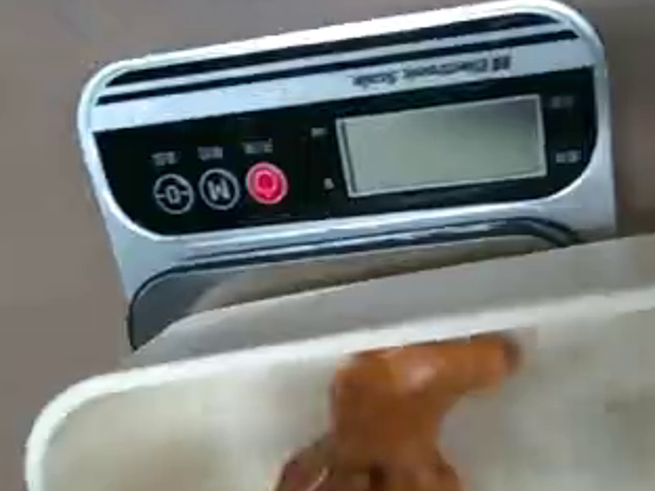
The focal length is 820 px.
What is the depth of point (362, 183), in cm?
22.6
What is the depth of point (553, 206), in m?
0.219
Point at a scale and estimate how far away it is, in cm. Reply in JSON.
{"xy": [284, 164], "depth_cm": 22.7}
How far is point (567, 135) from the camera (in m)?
0.212
